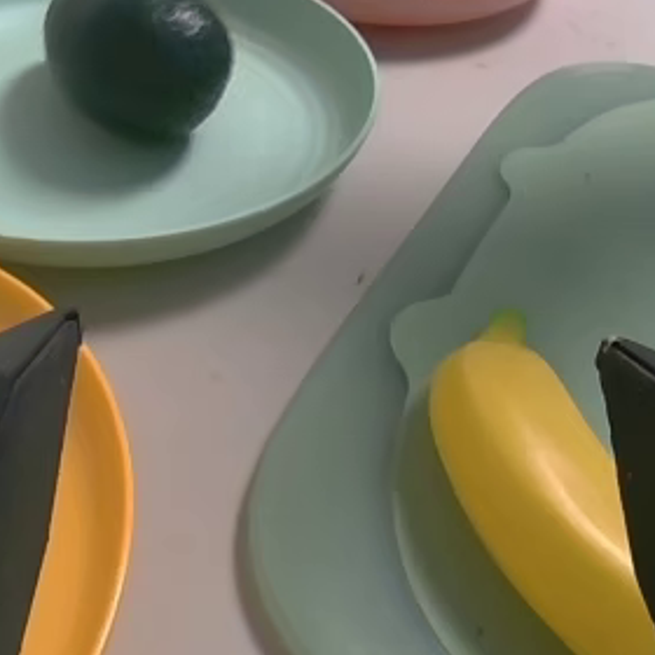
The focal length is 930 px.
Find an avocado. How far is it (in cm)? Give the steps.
Position in the image: (136, 45)
Edge pixels: (44, 18), (224, 85)
Size in the image = √((224 - 44)² + (85 - 18)²) = 192 px
Physical size ≈ 6.6 cm
Depth = focal length × physical size / size in the image = 930 × 6.6 / 192 = 32.0 cm
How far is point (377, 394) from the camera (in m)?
0.251
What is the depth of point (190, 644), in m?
0.200
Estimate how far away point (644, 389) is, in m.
0.112
